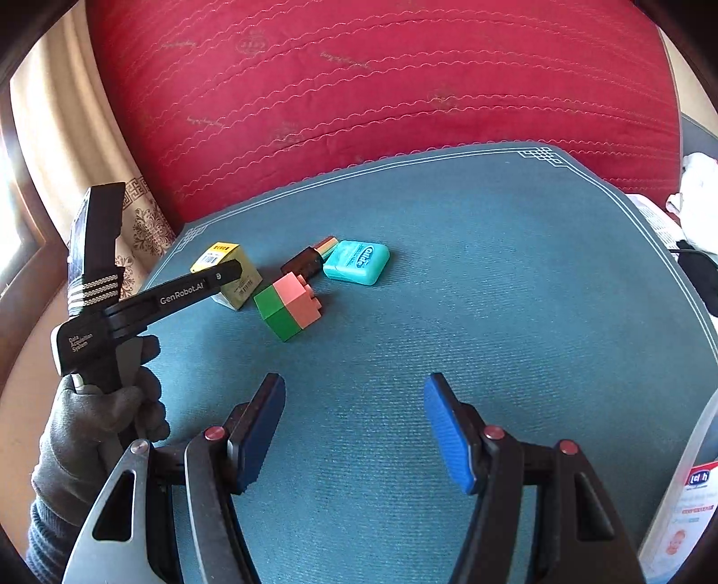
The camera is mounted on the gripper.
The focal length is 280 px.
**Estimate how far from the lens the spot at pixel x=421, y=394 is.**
approx. 6.2 inches

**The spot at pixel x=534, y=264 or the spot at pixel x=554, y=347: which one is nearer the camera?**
the spot at pixel x=554, y=347

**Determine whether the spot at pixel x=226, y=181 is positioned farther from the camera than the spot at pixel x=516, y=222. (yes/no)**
yes

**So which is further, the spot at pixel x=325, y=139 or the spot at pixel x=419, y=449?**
the spot at pixel x=325, y=139

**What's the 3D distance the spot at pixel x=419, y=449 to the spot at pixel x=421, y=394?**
approx. 1.4 inches

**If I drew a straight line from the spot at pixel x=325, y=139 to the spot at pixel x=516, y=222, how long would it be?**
approx. 15.4 inches

